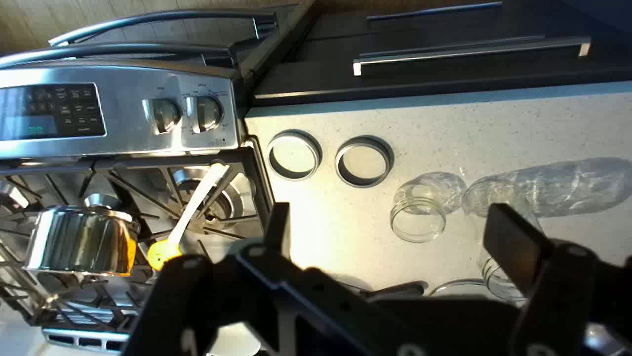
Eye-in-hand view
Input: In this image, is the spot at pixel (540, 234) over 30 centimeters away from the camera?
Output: no
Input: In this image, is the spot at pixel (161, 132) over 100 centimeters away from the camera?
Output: no
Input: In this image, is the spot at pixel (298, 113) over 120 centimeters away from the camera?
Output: no
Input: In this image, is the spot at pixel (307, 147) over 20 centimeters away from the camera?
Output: yes
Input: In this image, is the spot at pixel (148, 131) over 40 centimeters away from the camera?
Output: yes
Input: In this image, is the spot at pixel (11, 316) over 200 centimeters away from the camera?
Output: no
